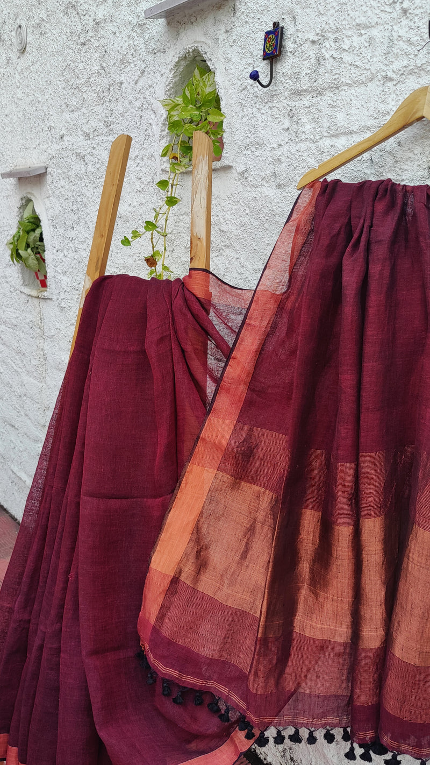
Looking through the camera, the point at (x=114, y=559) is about 151.2 cm away.
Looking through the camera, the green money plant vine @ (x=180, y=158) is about 192.1 cm away.
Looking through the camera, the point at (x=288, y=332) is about 133.7 cm away.
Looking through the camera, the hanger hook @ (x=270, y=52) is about 164.9 cm away.
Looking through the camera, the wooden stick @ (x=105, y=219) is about 166.1 cm away.
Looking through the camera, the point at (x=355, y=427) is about 124.8 cm away.
